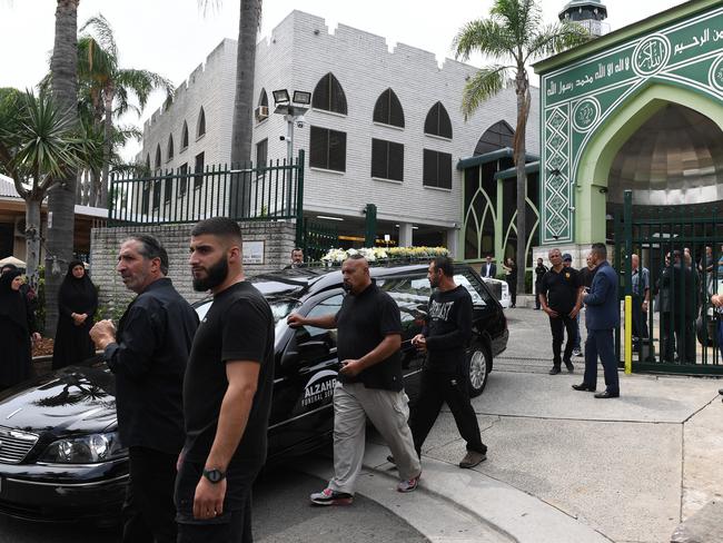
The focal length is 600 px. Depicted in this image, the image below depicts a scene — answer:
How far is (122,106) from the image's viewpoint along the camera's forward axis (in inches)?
1137

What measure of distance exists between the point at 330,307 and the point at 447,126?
2217 centimetres

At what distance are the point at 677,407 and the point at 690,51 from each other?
1282cm

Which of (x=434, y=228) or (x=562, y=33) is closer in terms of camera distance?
(x=562, y=33)

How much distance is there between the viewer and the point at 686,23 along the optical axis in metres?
15.8

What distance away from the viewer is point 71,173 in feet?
33.3

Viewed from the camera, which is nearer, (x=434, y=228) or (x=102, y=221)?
(x=102, y=221)

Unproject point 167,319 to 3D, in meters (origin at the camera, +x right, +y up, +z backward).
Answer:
(-0.93, -0.23, -2.88)

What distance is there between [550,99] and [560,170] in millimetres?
2343

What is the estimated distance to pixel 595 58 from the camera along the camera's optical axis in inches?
704

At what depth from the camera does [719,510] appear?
138 inches

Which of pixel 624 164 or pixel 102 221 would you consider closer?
pixel 102 221

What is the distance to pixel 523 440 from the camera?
5629mm

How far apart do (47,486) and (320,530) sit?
5.57ft

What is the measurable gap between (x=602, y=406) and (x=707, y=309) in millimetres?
3023

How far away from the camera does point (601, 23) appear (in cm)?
3484

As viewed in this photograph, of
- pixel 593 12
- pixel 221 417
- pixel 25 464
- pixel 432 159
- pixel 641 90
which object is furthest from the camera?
pixel 593 12

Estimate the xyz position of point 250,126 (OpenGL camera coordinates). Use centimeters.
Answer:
(-217, 285, -1184)

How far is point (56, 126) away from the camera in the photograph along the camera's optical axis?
9.67 meters

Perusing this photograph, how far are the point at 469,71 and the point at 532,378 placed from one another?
21.8 metres

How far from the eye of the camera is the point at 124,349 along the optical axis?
276 cm

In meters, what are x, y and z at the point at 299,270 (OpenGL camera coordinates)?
(-0.62, 0.01, -6.10)

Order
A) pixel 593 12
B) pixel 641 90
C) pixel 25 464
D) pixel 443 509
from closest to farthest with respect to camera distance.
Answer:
pixel 25 464
pixel 443 509
pixel 641 90
pixel 593 12
